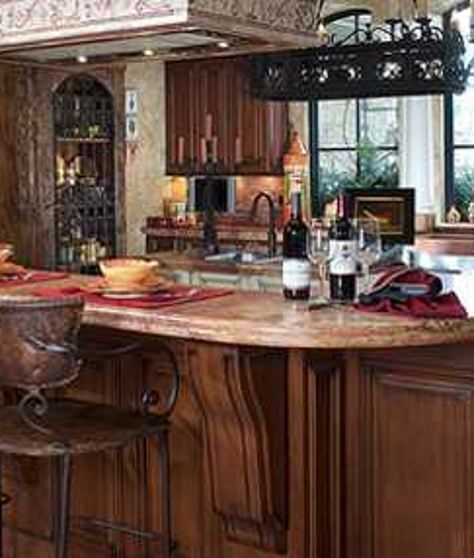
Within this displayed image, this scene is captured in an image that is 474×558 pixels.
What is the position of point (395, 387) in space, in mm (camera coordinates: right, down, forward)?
(441, 298, 2752)

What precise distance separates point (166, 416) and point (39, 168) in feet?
15.1

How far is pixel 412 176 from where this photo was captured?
25.6ft

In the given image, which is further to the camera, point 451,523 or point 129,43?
point 129,43

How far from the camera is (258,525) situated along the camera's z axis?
109 inches

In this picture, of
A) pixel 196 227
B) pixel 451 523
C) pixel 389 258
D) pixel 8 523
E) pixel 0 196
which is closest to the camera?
pixel 451 523

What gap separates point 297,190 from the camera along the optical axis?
26.3 ft

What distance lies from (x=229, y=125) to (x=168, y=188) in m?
0.90

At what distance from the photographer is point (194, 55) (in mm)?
3891

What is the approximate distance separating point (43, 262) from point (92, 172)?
38.3 inches

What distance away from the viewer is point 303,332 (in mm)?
2426

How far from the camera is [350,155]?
833 cm

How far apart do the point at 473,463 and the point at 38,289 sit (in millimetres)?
1448

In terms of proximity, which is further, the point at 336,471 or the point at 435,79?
the point at 435,79

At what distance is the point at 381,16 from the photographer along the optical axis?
25.1ft

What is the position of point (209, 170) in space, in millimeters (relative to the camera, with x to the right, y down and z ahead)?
(-138, -548, 4835)

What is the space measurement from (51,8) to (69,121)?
13.3 feet

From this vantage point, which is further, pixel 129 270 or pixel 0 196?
pixel 0 196

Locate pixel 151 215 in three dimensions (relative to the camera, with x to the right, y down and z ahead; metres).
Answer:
(-0.78, -0.58, 8.74)

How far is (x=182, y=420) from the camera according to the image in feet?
9.72

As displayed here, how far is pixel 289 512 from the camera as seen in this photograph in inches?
108

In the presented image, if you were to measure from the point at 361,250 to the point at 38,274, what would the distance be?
120 cm

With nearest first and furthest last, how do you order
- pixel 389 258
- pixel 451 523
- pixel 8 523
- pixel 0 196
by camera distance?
pixel 451 523, pixel 8 523, pixel 389 258, pixel 0 196
